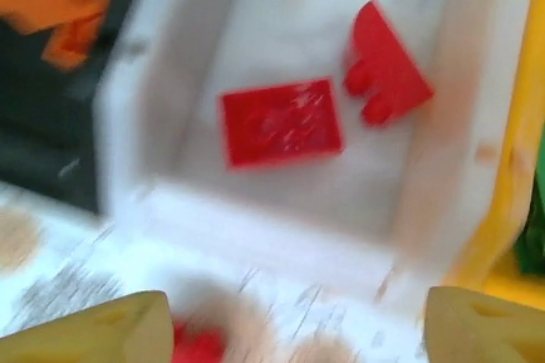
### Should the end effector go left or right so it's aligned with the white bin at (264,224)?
Left

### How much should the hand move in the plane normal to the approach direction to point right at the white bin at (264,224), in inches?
Left: 0.4in / down: 1.3in

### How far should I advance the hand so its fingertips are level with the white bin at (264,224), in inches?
2.9in

